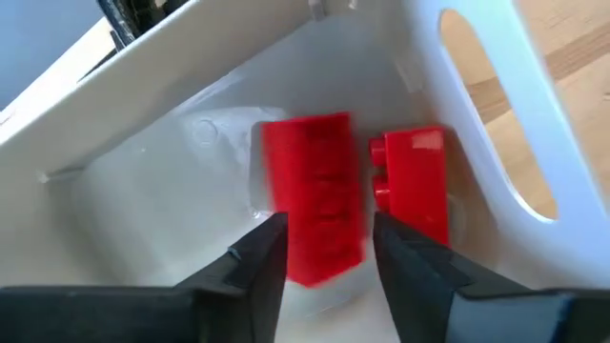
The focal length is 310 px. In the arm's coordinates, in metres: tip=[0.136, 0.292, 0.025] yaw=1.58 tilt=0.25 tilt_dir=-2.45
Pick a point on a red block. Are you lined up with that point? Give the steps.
Red block: at (407, 151)
Going straight down, the gripper lands at: (338, 217)
Gap right in the picture: about 0.024 m
Gap up in the picture: about 0.027 m
Picture right, in the arm's axes = (cos(yaw), sin(yaw)) = (cos(1.58), sin(1.58)) = (-0.009, 1.000)
Picture up, in the arm's axes = (-sin(yaw), cos(yaw)) = (-1.000, -0.009)
Move = gap right * picture right + gap up * picture up = 0.024 * (-0.009, 1.000) + 0.027 * (-1.000, -0.009) = (-0.027, 0.024) m
New position = tip + move = (0.136, 0.292) + (-0.027, 0.024) = (0.109, 0.316) m
Length of the move = sqrt((-0.027)^2 + 0.024^2) = 0.036 m
Lined up (within 0.02 m)? 0.036 >= 0.02, so no
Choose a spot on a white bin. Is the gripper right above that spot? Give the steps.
White bin: at (132, 194)
Going straight down, the gripper lands at: (338, 217)
Gap right in the picture: about -0.109 m
Gap up in the picture: about 0.001 m
Picture right, in the arm's axes = (cos(yaw), sin(yaw)) = (cos(1.58), sin(1.58)) = (-0.009, 1.000)
Picture up, in the arm's axes = (-sin(yaw), cos(yaw)) = (-1.000, -0.009)
Move = gap right * picture right + gap up * picture up = -0.109 * (-0.009, 1.000) + 0.001 * (-1.000, -0.009) = (0.000, -0.109) m
New position = tip + move = (0.136, 0.292) + (0.000, -0.109) = (0.136, 0.183) m
Length of the move = sqrt(0.000^2 + (-0.109)^2) = 0.109 m
Lined up (within 0.02 m)? 0.109 >= 0.02, so no
